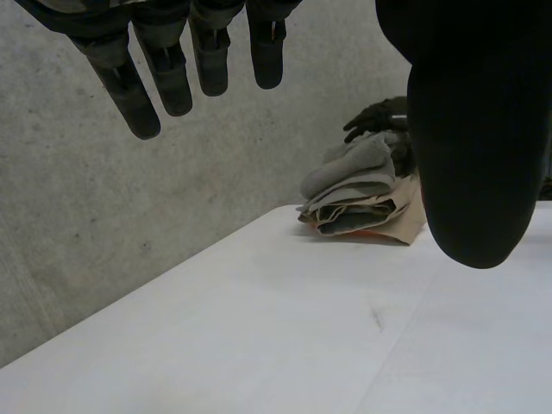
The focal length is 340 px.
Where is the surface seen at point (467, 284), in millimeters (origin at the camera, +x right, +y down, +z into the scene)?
(251, 98, 442)

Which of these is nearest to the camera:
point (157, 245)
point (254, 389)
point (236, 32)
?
point (254, 389)

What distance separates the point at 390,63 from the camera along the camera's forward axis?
5.362ft

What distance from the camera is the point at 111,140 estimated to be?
67.3 cm

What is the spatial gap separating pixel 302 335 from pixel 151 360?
209 mm

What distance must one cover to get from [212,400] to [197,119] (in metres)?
0.64

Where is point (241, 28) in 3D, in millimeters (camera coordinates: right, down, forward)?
(-98, -498, 921)

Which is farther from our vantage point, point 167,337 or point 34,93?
point 34,93

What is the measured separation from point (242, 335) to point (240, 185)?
20.92 inches

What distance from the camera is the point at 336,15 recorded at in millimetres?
1274

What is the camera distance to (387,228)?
592 millimetres

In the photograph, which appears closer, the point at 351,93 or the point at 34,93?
the point at 34,93

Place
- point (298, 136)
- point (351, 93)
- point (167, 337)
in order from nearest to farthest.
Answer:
1. point (167, 337)
2. point (298, 136)
3. point (351, 93)

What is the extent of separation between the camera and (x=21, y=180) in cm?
56.4

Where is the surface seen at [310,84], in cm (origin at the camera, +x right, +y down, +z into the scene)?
(11.7, -43.0, 116.2)

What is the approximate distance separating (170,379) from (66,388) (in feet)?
0.51

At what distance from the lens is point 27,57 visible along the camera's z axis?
56.9 centimetres

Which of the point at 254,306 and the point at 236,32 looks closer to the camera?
the point at 254,306

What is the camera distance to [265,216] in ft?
3.20

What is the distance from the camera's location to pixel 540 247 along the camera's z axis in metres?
0.48

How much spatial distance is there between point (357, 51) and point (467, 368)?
135.3cm

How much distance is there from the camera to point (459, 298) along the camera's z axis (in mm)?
419

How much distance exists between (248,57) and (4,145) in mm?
627
